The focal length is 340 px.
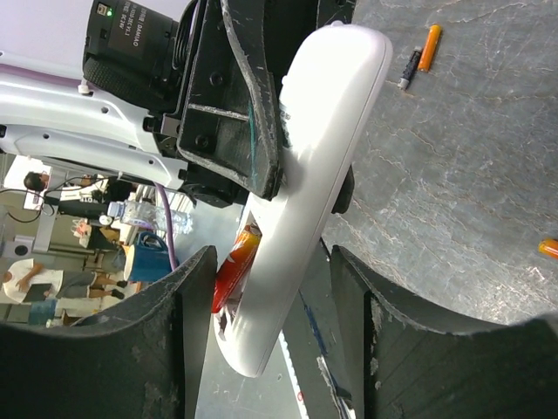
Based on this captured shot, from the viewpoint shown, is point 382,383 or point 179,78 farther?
point 179,78

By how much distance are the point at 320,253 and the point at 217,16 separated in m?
0.300

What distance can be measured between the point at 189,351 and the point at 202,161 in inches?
3.18

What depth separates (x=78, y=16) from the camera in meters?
0.551

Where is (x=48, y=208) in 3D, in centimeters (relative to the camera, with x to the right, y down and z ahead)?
(-50.1, -0.4, 73.9)

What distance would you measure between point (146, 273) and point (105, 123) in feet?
1.784

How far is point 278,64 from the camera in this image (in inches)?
6.78

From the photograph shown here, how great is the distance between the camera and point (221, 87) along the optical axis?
162 millimetres

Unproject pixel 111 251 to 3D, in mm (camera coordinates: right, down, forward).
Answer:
(-2558, 643, 5216)

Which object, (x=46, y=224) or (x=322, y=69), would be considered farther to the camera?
(x=46, y=224)

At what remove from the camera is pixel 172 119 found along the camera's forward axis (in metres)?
0.173

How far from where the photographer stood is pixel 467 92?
293mm

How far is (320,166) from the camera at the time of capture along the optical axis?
10.7cm

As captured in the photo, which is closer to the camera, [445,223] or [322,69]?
[322,69]

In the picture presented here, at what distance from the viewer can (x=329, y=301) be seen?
37.8 centimetres

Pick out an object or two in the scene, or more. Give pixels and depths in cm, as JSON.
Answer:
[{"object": "small dark stick", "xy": [409, 71], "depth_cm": 34.4}, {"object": "red-orange battery", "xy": [236, 266], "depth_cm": 14.2}]

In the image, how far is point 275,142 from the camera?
0.110 metres

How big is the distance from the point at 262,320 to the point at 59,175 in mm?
764
